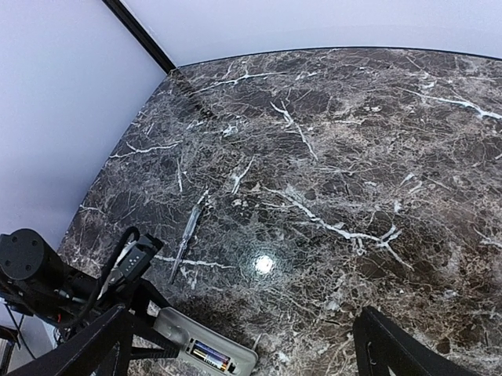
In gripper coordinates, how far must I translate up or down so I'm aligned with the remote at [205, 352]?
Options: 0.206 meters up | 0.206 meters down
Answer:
0.206 meters down
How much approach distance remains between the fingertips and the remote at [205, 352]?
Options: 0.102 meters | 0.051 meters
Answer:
0.102 meters
